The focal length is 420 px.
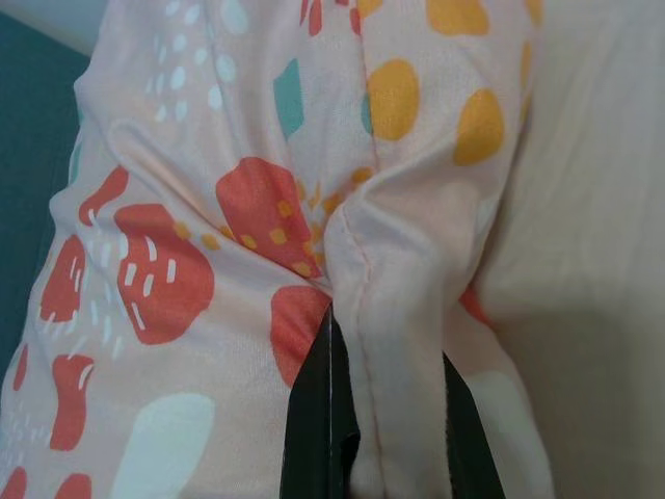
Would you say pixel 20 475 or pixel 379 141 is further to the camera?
pixel 20 475

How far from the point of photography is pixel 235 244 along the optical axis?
0.118 meters

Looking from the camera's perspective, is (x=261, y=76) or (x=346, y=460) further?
(x=261, y=76)

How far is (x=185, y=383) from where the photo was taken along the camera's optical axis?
0.110 metres

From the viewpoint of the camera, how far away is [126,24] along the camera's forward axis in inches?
6.82

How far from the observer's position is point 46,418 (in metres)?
0.144

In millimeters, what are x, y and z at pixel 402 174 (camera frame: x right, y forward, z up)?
(12, 73, 13)

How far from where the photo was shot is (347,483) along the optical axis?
0.065 meters

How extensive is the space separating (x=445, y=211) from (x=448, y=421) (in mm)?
35

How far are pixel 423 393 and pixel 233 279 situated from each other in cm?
6.9

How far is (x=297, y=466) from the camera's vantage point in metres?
0.064

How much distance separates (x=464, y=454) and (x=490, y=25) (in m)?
0.078

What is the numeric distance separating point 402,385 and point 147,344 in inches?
3.38

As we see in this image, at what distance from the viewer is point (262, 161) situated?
0.365ft

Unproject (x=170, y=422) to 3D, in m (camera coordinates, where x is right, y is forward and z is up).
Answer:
(-0.041, 0.108, -0.045)

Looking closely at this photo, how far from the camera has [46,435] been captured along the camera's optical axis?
0.141 meters

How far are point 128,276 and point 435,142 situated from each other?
104mm

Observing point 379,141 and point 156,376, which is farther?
point 156,376

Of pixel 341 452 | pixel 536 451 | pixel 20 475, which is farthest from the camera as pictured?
pixel 20 475

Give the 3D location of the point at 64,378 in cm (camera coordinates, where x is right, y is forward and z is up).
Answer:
(-8.8, 13.8, -4.3)

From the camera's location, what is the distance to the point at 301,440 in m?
0.066

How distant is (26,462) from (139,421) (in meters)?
0.067

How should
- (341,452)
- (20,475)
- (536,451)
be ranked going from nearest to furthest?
(341,452), (536,451), (20,475)
